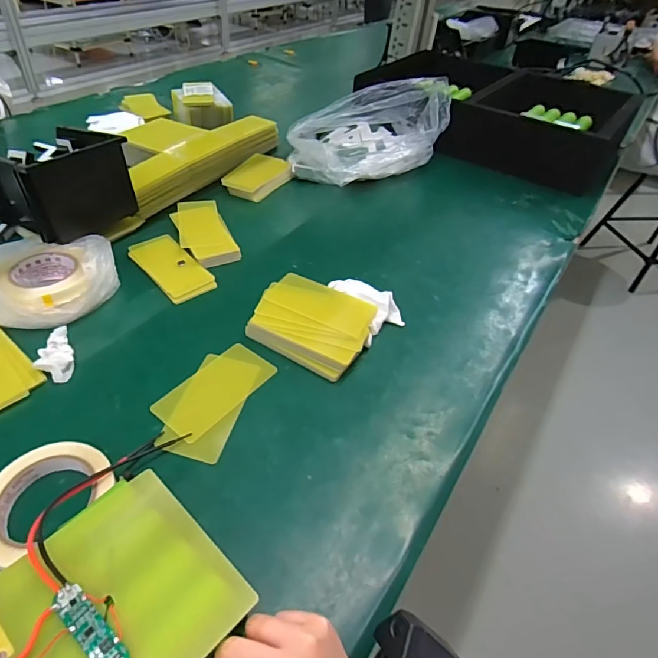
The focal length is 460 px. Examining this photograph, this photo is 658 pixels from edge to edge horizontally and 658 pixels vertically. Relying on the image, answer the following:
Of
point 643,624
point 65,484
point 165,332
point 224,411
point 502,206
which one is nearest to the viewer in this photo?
point 65,484

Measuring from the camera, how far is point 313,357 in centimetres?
54.7

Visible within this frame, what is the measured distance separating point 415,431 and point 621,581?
1230mm

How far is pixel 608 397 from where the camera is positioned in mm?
1442

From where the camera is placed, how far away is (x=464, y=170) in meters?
1.002

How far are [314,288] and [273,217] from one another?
0.247 metres

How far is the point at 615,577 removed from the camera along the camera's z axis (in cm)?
134.4

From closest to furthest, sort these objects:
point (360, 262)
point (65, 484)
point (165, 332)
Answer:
point (65, 484) → point (165, 332) → point (360, 262)

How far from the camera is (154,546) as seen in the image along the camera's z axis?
32.0 cm

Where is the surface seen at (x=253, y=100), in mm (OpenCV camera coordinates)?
(-250, -745, 1451)

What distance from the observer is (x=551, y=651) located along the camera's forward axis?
1.343m

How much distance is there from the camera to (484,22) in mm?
1553

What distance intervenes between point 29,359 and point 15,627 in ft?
1.044

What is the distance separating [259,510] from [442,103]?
0.824m

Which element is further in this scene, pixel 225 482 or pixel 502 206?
pixel 502 206

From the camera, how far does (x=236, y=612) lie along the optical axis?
0.299 m

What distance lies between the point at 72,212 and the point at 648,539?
1573mm

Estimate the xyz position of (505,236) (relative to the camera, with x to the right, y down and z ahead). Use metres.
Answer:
(0.294, -0.159, 0.802)

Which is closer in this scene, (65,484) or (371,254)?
(65,484)

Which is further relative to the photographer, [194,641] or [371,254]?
[371,254]

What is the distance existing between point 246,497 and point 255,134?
77.5 cm

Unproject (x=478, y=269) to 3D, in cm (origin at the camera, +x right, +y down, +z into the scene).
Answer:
(22.7, -9.3, 73.1)

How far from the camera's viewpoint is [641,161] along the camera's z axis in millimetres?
1583
